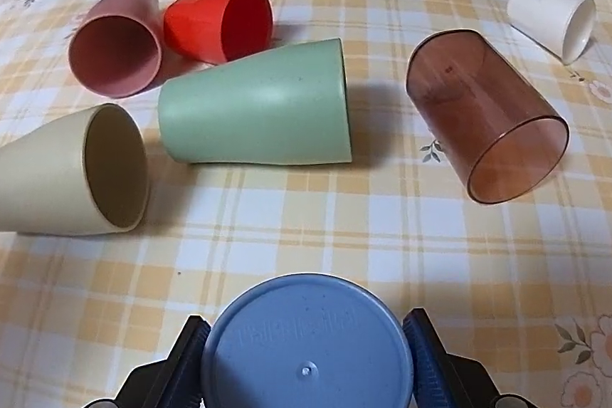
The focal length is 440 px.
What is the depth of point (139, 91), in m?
0.317
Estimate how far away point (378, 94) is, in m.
0.302
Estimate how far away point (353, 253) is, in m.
0.237
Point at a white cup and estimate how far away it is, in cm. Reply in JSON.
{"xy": [558, 18], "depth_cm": 28.9}
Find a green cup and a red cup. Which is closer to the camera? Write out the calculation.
Green cup: at (277, 105), depth ~ 22.1 cm
Red cup: at (213, 28), depth ~ 27.7 cm
Comparison: 22.1 < 27.7
Closer: green cup
